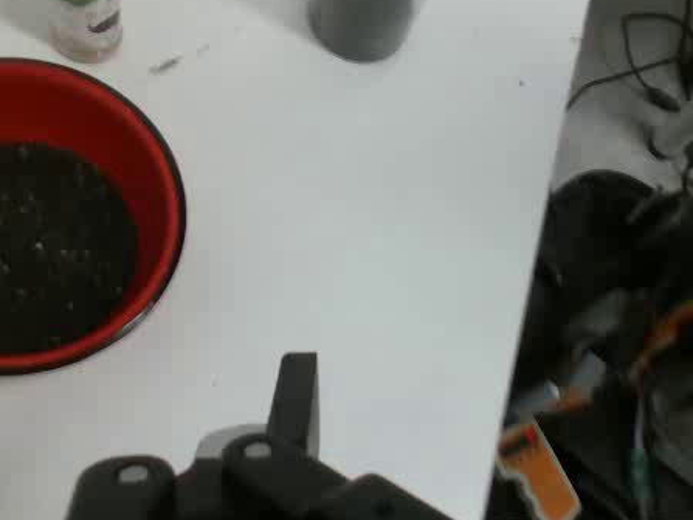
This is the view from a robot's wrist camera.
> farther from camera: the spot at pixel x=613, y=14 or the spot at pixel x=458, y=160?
the spot at pixel x=613, y=14
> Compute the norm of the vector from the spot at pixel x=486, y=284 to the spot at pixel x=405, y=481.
approximately 124 mm
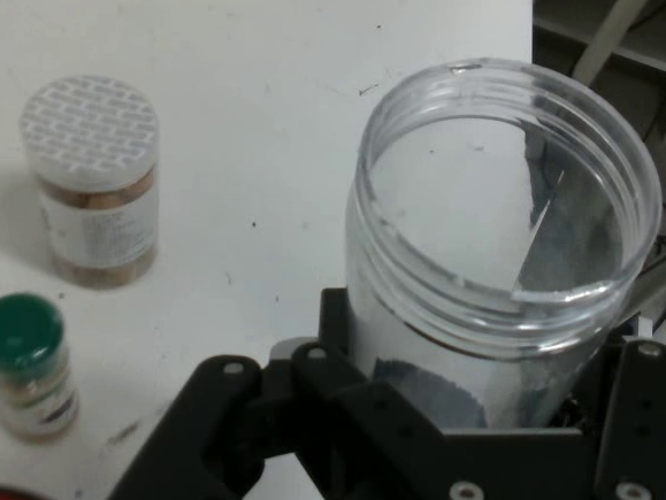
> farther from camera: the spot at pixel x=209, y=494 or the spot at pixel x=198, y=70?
the spot at pixel x=198, y=70
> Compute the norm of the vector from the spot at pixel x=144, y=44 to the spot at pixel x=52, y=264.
approximately 200 mm
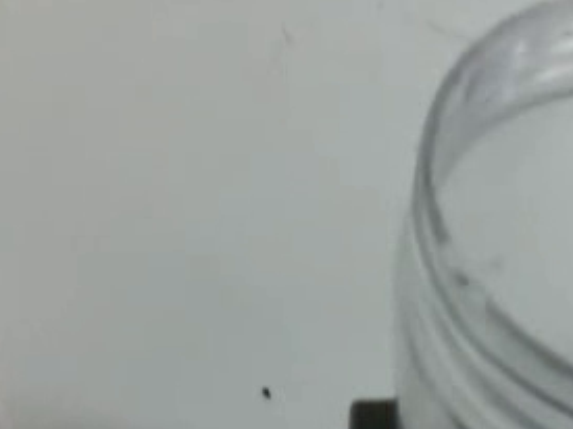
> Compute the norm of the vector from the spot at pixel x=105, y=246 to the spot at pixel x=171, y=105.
approximately 55 mm
